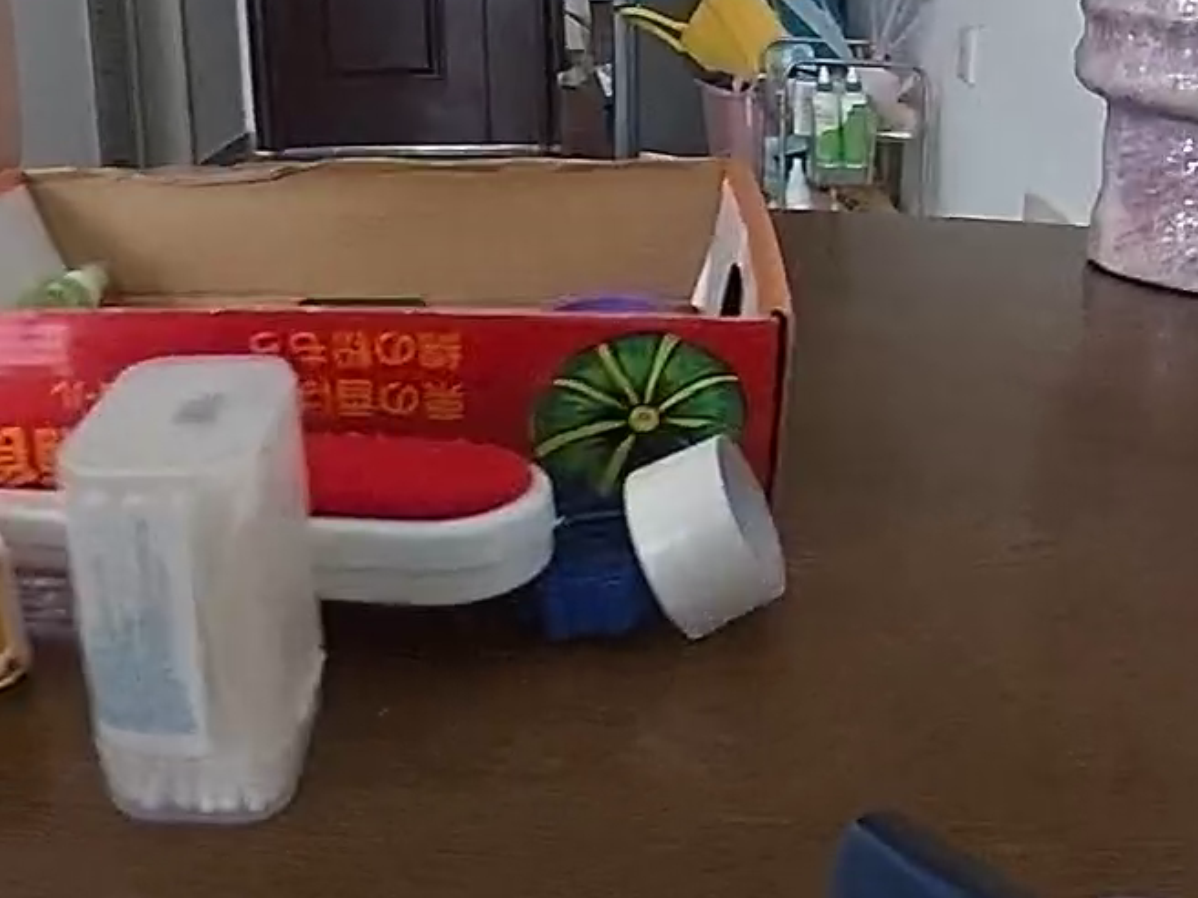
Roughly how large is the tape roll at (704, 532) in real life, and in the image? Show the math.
True size: about 4.2 cm
Opposite edges: (665, 457), (743, 614)
Apparent size = sqrt((743 - 665)^2 + (614 - 457)^2) = 175 px
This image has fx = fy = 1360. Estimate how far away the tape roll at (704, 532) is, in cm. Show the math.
Distance = focal length * true size / apparent size = 1360 * 4.2 / 175 = 32.6 cm
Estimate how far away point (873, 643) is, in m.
0.330
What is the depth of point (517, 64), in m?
4.755
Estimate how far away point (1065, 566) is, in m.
0.359
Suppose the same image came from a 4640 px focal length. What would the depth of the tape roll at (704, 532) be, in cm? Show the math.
Distance = focal length * true size / apparent size = 4640 * 4.2 / 175 = 111.4 cm
